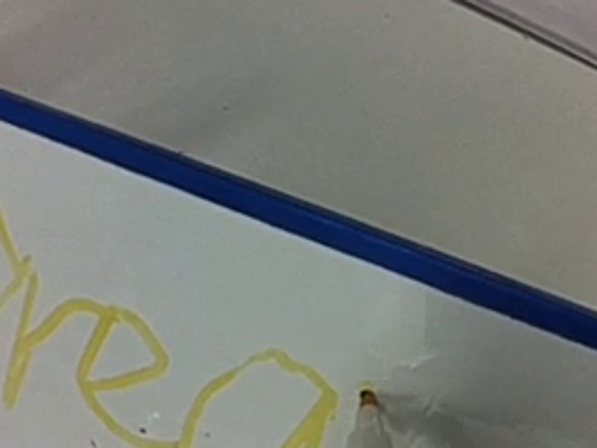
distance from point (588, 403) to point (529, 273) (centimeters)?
26.3 cm

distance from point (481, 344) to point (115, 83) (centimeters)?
38.1 cm

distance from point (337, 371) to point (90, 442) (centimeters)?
6.4 cm

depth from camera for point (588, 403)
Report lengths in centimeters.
13.3 cm

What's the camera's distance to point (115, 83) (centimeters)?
47.2 cm

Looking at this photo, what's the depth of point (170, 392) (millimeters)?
161 mm

